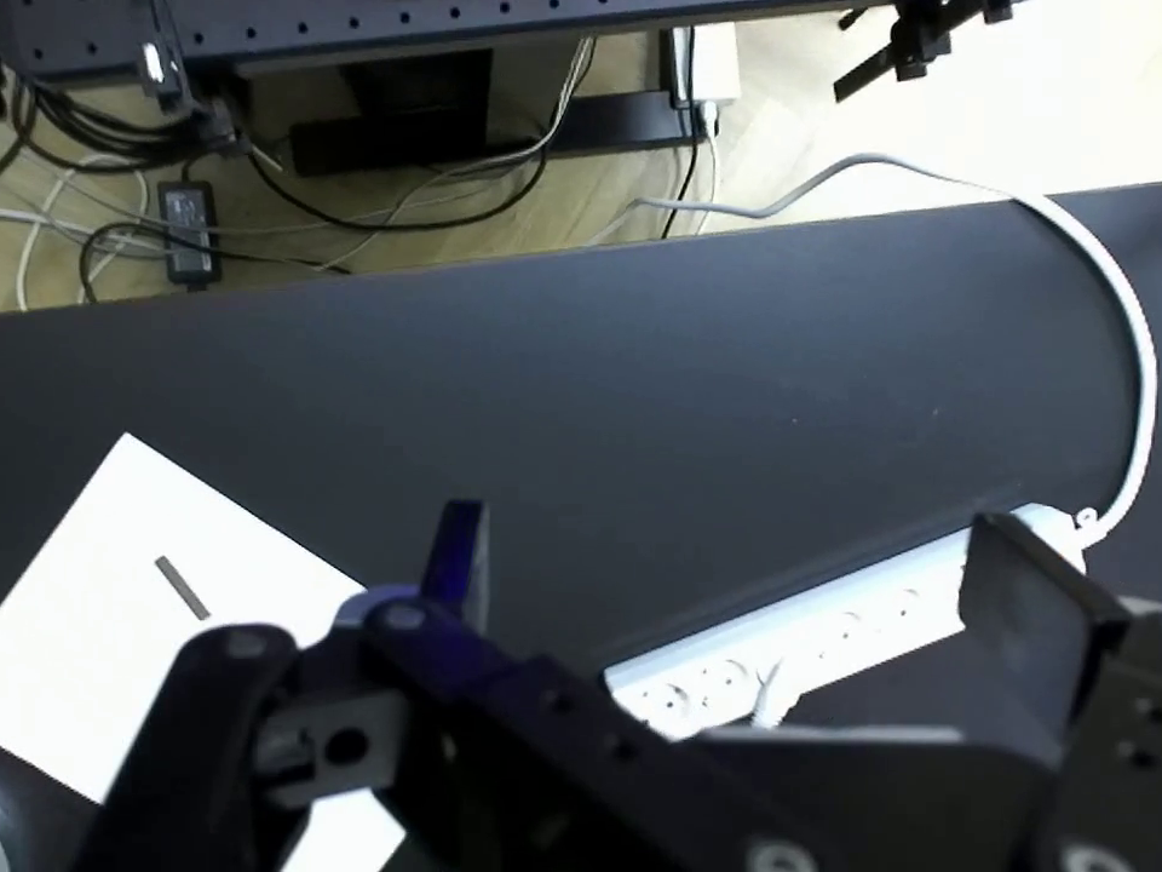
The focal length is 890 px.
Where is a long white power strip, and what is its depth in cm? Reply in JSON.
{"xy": [878, 613], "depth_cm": 58.9}
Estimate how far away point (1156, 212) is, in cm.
60.0
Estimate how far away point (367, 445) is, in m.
0.573
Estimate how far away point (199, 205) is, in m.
1.276
